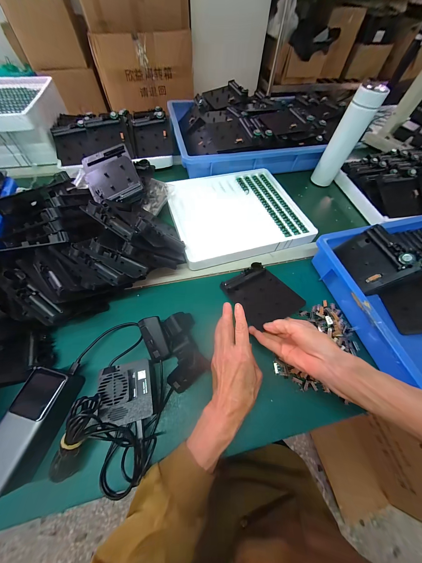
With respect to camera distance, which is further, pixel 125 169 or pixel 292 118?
pixel 292 118

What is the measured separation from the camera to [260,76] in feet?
5.134

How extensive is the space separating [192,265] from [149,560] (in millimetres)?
387

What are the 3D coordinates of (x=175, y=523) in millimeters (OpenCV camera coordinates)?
(-37, 256, 202)

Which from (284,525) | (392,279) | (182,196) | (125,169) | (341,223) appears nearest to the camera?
(284,525)

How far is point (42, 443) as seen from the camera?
0.257 m

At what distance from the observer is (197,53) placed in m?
1.446

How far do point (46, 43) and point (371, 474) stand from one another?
3.001 meters

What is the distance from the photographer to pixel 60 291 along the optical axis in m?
0.284

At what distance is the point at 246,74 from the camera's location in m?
1.541

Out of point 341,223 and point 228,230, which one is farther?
point 341,223

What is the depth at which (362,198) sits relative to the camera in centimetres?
54.9

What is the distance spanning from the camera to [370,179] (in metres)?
0.535

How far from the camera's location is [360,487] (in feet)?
2.725

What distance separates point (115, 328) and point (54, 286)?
11.5 cm

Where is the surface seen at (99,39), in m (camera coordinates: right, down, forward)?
(-0.690, -1.495, 1.183)

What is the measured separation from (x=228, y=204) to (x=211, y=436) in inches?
19.84

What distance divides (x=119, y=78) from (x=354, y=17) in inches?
71.13

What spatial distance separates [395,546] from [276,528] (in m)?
1.053

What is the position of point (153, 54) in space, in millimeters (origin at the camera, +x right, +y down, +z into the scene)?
(-387, -1523, 1284)

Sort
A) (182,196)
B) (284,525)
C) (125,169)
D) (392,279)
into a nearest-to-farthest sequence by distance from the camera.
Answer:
(284,525)
(392,279)
(125,169)
(182,196)

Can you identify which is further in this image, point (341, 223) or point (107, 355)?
point (341, 223)

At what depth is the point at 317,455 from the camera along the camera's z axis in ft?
2.805
